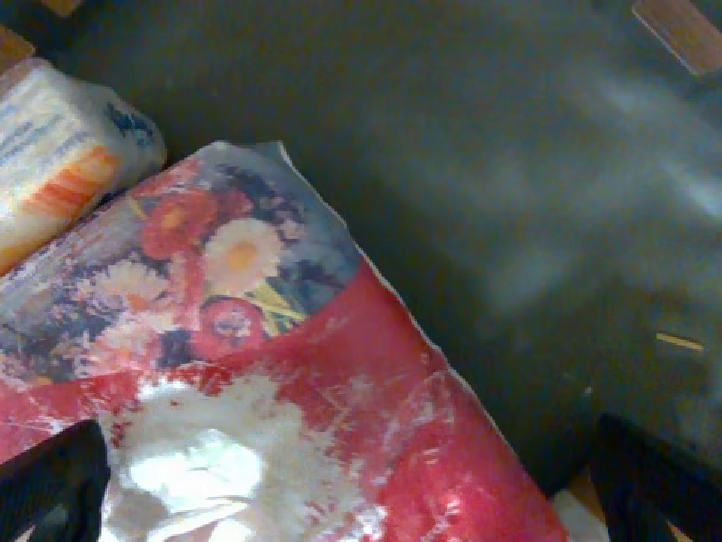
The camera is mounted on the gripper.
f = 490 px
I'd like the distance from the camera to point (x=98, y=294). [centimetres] About 8.8 centimetres.
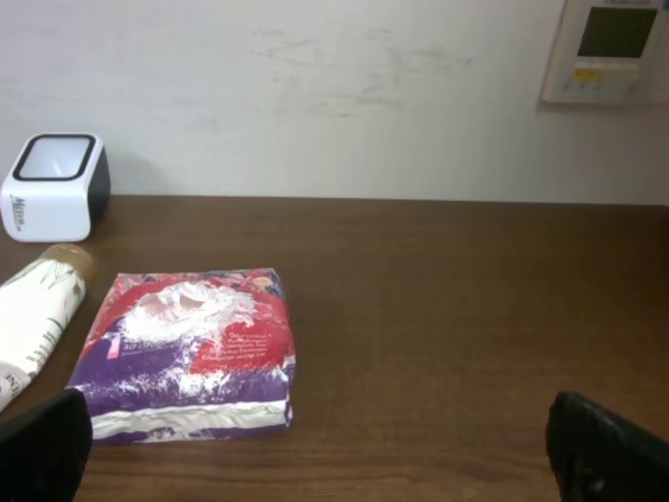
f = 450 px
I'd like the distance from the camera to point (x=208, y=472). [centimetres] About 26.3 centimetres.
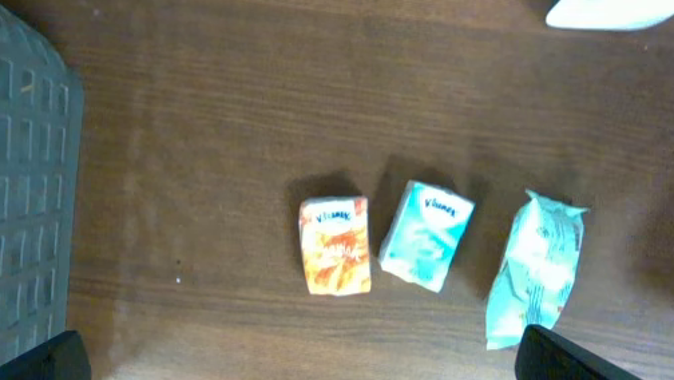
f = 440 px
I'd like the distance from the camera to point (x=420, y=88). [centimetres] About 37.1 centimetres.
